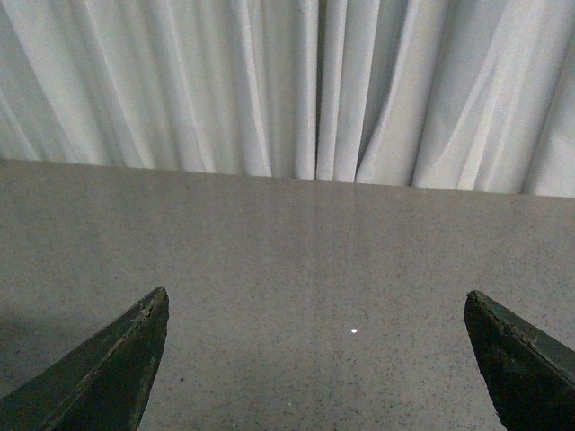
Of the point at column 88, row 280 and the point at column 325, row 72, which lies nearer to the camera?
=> That's the point at column 88, row 280.
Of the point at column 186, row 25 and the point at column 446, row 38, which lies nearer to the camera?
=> That's the point at column 446, row 38.
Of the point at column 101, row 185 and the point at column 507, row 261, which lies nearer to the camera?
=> That's the point at column 507, row 261.
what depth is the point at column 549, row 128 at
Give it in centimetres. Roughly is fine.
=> I'd estimate 56 cm.
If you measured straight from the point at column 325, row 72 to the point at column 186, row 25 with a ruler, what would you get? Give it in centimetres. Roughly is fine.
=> I'd say 25 cm.
